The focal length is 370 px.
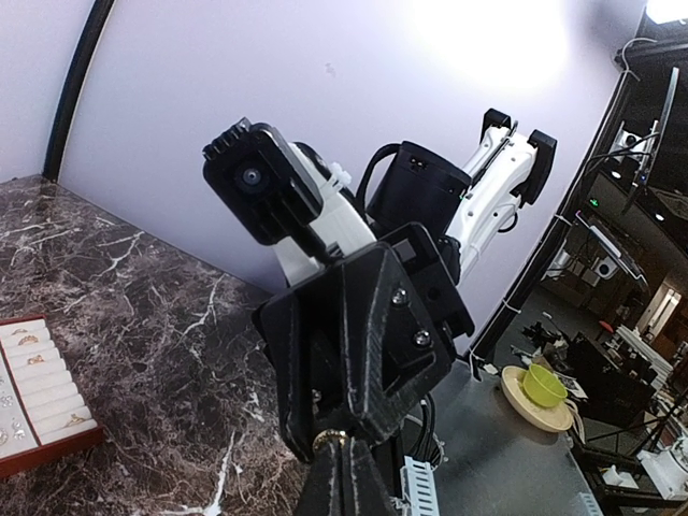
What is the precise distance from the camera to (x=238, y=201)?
15.8 cm

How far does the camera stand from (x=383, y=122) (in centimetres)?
60.2

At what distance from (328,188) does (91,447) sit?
291 mm

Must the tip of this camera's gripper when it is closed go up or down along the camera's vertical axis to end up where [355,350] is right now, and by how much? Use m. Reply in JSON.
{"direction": "up", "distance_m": 0.026}

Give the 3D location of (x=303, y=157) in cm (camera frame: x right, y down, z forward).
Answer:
(-1.4, -4.6, 16.3)

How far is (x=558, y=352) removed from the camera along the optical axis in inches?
125.85

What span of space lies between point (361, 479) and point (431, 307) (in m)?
0.118

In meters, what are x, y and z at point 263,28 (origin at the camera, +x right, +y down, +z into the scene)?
(-0.126, -0.409, 0.558)

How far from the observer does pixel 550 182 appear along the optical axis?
60.7 cm

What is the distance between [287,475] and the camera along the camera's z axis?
0.320 m

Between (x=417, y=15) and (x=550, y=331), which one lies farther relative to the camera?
(x=550, y=331)

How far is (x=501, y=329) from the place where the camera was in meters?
0.700

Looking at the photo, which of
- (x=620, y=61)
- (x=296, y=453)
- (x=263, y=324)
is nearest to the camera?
(x=296, y=453)

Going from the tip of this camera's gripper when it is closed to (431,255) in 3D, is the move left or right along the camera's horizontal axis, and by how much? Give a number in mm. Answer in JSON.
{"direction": "right", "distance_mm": 44}

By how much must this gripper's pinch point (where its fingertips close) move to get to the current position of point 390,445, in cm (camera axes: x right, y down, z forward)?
(6.8, 18.1, 33.1)

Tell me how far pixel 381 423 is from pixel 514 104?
2.136 ft

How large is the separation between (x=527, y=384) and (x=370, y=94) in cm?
64.9

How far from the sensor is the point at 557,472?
483 millimetres

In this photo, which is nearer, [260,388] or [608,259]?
[260,388]

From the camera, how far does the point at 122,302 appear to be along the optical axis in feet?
1.388

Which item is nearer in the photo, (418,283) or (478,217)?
(418,283)

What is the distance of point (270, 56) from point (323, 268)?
21.65 inches

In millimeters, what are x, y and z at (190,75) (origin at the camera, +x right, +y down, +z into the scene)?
(-268, -340, 591)

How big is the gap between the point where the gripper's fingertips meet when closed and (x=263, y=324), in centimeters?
7.9

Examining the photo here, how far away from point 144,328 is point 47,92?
55.7 centimetres

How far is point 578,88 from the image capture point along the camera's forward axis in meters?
0.544

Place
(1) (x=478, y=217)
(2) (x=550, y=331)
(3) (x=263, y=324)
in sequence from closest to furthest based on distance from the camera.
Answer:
(3) (x=263, y=324) → (1) (x=478, y=217) → (2) (x=550, y=331)
